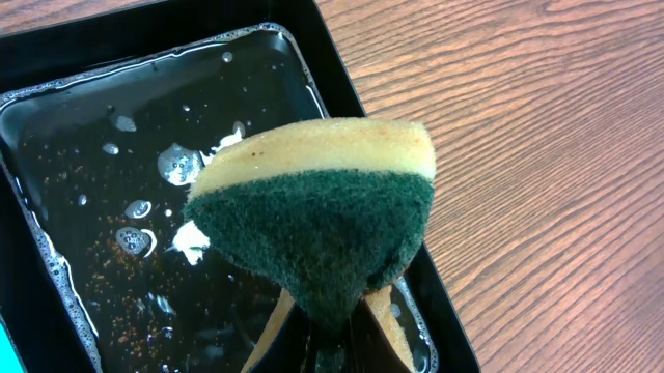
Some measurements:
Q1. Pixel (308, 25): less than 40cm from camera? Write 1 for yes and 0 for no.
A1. 1

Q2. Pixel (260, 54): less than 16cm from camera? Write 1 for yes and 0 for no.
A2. 0

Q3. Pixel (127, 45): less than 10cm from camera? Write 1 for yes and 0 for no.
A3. 0

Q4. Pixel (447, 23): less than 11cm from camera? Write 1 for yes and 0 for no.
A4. 0

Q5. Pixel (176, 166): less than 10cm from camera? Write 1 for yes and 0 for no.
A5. 0

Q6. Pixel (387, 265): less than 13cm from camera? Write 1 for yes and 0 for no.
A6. 1

